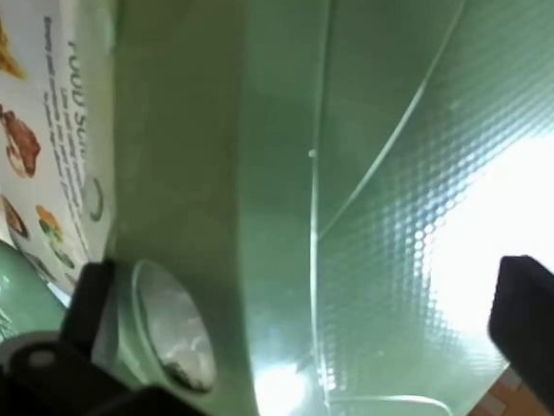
The distance from the camera to the spot at pixel (x=256, y=1) is 11.3cm.
The spot at pixel (x=549, y=347) lies at roughly 14.6cm from the camera.
The z-distance from the camera to the spot at pixel (x=551, y=382) is 14.5cm.
